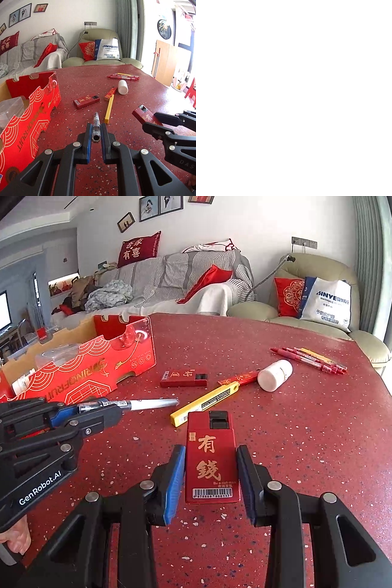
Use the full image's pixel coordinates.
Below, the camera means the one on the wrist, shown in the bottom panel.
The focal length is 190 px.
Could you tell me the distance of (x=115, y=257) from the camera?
6.715 ft

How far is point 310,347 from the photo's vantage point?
1.242 feet

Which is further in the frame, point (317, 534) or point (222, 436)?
point (222, 436)

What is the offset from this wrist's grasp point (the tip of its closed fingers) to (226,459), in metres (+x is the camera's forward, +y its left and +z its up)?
(-0.014, -0.008, 0.000)

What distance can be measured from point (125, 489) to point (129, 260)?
8.460ft

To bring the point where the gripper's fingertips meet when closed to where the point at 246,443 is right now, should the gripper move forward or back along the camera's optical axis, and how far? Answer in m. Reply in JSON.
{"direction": "forward", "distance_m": 0.055}

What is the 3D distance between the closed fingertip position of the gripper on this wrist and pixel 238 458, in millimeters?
27

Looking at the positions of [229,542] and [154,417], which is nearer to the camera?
[229,542]

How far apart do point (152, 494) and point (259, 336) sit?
439 millimetres

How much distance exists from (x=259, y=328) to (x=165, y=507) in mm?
518

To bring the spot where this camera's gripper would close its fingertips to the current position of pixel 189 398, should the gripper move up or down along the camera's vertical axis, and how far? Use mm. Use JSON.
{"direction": "up", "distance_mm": 35}

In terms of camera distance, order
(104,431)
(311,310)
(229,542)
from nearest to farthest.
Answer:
(229,542)
(104,431)
(311,310)

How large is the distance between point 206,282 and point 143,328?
108.0 cm

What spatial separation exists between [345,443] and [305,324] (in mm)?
894

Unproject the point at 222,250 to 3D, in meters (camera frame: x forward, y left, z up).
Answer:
(1.352, -0.210, 1.320)

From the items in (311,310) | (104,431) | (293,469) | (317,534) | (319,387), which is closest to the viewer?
(317,534)

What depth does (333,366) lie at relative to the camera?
11.26 inches

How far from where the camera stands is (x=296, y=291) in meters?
1.036

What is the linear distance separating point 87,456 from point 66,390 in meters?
0.096

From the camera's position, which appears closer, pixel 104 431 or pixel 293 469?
pixel 293 469

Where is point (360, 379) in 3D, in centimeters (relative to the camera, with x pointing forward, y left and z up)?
(26.4, -32.8, 3.2)

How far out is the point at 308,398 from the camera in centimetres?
23.1

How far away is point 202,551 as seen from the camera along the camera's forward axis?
9.9cm

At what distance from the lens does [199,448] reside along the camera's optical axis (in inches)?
4.69

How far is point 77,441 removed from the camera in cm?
10.0

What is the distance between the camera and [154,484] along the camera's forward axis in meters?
0.077

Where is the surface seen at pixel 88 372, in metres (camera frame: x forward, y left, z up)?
(0.227, 0.150, 0.029)
